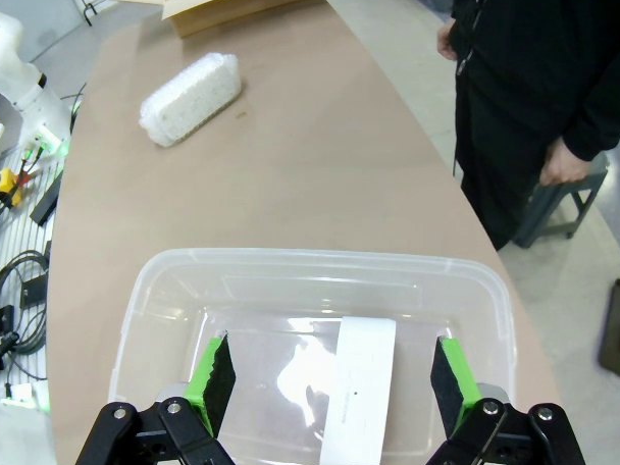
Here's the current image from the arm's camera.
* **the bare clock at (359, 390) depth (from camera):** 0.27 m.
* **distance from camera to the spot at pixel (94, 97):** 0.69 m.
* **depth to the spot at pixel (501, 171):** 0.67 m.
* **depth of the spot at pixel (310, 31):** 0.66 m.
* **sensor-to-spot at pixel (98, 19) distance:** 3.29 m.
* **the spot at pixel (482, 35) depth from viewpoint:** 0.50 m.
